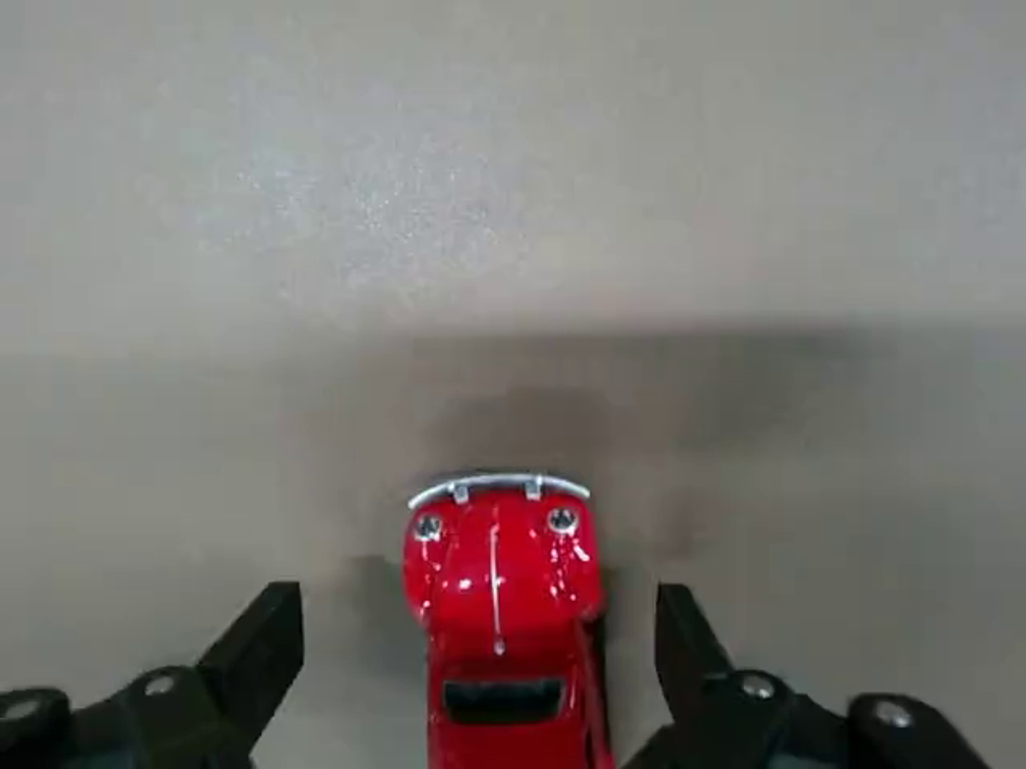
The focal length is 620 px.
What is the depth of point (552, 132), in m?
0.142
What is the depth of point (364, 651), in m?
0.167
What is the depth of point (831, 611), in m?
0.155
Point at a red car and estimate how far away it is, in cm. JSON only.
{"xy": [500, 556], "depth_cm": 13.6}
